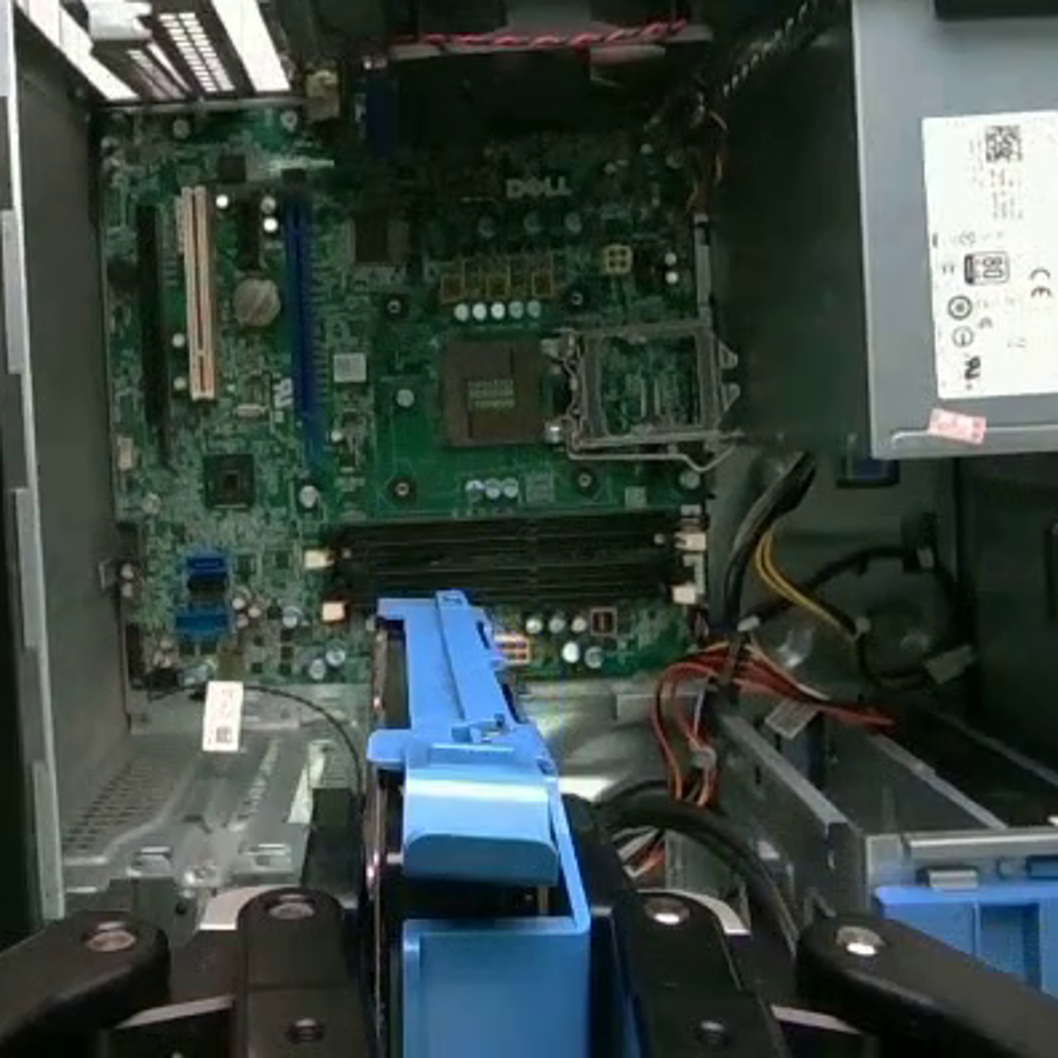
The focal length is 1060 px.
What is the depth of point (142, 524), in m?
0.44
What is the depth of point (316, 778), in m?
0.38
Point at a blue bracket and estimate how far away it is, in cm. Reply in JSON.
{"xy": [498, 984], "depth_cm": 11.3}
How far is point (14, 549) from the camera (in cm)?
28.8
